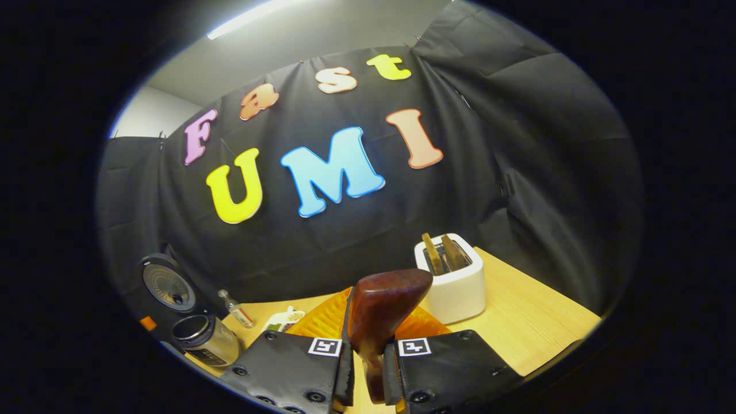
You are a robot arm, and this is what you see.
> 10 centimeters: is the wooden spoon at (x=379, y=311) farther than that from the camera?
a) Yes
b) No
b) No
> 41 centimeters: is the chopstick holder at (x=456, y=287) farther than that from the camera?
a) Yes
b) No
b) No
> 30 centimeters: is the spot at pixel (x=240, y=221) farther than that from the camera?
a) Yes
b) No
a) Yes
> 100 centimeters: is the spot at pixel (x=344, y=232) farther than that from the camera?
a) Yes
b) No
b) No
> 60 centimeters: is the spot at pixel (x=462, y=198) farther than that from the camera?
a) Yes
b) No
a) Yes
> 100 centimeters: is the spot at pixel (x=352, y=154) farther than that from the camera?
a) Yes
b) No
b) No
